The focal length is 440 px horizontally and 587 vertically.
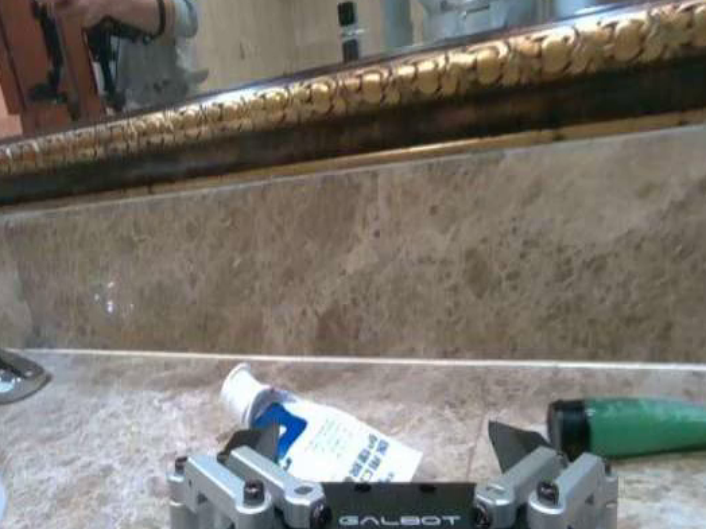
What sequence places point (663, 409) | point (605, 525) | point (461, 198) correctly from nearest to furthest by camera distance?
point (605, 525) → point (663, 409) → point (461, 198)

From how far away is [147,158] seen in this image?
15.58 inches

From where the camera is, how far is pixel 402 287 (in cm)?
34.9

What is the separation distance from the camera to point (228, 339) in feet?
1.378

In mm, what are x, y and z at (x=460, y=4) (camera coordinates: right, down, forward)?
(240, -433, 986)

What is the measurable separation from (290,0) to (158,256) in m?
2.382

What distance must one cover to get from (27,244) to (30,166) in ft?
0.253

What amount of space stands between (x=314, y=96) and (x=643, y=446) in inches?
10.55

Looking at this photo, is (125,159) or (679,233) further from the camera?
(125,159)

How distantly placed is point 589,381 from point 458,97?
0.173m

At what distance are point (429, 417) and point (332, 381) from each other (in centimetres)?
9.2

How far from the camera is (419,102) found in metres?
0.307

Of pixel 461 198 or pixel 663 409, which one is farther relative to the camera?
pixel 461 198

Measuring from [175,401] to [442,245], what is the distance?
0.796 feet

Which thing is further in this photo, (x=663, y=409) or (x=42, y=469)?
(x=42, y=469)

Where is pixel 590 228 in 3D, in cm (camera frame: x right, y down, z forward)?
(16.2, -1.8, 29.4)

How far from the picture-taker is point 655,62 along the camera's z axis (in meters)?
0.256

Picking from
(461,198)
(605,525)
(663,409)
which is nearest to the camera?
(605,525)

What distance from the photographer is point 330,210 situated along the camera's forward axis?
355 mm

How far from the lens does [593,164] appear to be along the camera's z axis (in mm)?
285

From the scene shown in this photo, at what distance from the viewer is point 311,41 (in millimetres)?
2537

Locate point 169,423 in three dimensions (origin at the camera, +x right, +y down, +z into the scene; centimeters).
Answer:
(-14.6, 9.5, 34.7)

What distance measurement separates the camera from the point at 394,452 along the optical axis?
247 millimetres
